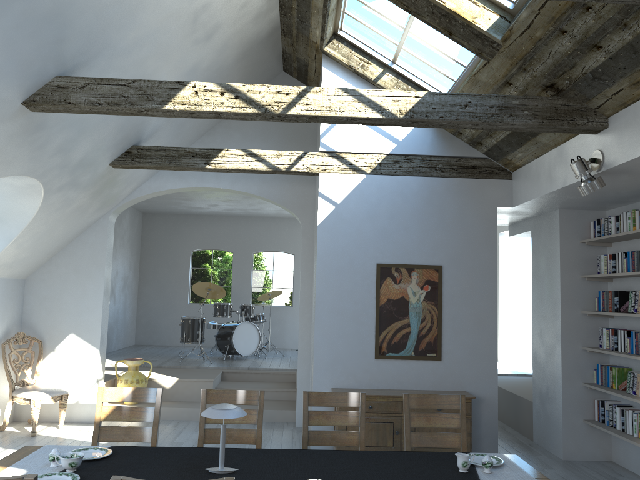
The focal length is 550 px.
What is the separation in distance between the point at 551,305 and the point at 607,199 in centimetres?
143

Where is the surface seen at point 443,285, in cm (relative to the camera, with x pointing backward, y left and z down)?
(-618, -138, 51)

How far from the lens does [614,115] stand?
4.31 m

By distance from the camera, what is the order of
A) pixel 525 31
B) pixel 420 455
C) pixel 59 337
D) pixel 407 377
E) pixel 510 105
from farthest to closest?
pixel 59 337, pixel 407 377, pixel 510 105, pixel 525 31, pixel 420 455

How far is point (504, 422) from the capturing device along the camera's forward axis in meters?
7.77

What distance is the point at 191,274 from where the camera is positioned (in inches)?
494

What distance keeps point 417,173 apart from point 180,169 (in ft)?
8.82

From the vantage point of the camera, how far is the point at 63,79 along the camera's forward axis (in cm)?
424

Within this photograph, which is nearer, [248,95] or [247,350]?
[248,95]

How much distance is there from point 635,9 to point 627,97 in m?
0.90

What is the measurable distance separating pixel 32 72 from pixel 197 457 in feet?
9.65

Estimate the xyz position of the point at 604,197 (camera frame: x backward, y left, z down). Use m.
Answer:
(-5.53, -2.83, -0.43)

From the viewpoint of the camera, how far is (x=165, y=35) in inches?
191

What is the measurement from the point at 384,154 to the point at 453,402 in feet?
10.2

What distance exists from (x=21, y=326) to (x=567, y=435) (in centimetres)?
675

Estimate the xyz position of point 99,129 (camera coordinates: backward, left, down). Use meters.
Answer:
(-5.39, 2.15, -1.07)

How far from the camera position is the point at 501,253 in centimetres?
1113

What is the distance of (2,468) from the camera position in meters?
2.98

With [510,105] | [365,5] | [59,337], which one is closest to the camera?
[510,105]

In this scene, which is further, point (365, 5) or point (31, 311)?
point (31, 311)

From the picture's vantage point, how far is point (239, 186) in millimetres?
7485

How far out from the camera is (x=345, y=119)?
4.35m
